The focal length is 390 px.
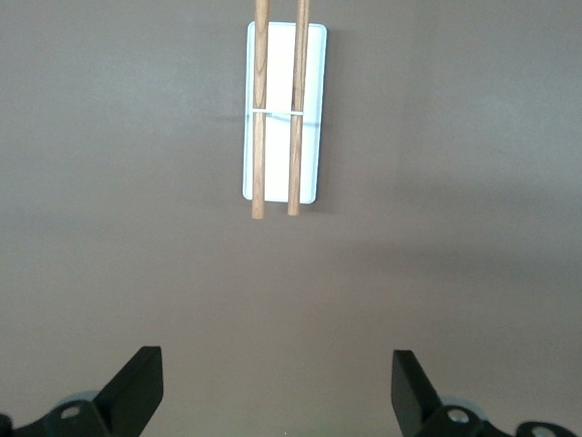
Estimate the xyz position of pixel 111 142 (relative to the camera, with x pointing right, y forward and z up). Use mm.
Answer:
(-260, 572, 110)

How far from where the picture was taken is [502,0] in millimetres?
497

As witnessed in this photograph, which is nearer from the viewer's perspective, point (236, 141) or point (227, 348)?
point (236, 141)

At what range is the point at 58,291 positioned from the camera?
0.626m

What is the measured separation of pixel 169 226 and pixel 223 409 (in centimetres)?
32.1

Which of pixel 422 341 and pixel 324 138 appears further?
pixel 422 341

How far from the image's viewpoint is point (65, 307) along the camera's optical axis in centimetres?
63.1

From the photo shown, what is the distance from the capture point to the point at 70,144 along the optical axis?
1.892ft

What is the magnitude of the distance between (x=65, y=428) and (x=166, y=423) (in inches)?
25.75

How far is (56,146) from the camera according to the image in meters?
0.579

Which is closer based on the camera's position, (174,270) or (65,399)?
(174,270)

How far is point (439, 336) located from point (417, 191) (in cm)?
23.2

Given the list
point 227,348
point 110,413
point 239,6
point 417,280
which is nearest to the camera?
point 110,413

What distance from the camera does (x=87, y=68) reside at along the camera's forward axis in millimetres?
553

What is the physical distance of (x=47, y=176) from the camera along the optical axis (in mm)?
589

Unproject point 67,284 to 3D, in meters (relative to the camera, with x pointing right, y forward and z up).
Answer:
(-0.353, 0.623, -0.105)

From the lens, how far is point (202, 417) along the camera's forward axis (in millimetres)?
655

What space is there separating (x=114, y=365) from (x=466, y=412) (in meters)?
0.668

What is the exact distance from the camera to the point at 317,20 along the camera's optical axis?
51.9 cm

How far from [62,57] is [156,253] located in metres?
0.303

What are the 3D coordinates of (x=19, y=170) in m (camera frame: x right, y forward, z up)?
(-0.404, 0.590, 0.071)

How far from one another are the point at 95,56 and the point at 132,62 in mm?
53

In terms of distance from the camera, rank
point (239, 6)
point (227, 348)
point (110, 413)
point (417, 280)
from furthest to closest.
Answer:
point (227, 348)
point (417, 280)
point (239, 6)
point (110, 413)
